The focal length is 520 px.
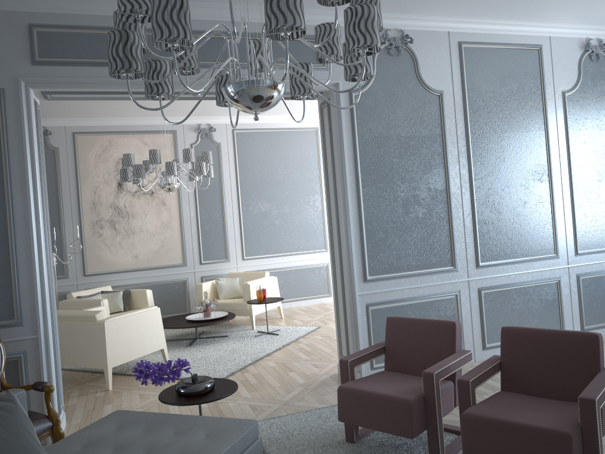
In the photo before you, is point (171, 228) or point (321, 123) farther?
point (171, 228)

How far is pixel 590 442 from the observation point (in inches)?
80.4

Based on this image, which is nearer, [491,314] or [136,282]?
[491,314]

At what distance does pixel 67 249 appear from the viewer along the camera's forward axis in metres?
6.61

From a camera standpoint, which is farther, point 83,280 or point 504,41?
point 83,280

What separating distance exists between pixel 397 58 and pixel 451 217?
1313 mm

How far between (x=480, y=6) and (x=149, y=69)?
114 inches

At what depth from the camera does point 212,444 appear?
2.12m

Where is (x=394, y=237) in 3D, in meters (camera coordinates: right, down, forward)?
(0.71, 0.15, 4.01)

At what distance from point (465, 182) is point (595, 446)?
2.49 meters

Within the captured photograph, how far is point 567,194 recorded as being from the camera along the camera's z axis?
4.56 m

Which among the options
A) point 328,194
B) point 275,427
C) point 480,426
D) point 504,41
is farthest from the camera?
point 504,41

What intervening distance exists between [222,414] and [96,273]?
12.7ft

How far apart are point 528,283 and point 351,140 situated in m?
1.95

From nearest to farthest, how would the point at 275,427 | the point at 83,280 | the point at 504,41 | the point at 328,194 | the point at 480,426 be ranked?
1. the point at 480,426
2. the point at 275,427
3. the point at 328,194
4. the point at 504,41
5. the point at 83,280

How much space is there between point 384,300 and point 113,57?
280 centimetres

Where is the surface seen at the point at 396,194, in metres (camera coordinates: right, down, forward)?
(0.72, -0.18, 4.02)

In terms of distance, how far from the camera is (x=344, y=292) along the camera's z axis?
3.95 meters

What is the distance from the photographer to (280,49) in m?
3.75

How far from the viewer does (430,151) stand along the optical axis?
413 cm

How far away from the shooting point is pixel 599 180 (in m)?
4.67

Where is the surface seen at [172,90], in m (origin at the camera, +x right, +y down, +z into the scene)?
(-0.52, -0.51, 2.12)

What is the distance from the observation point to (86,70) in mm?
3335
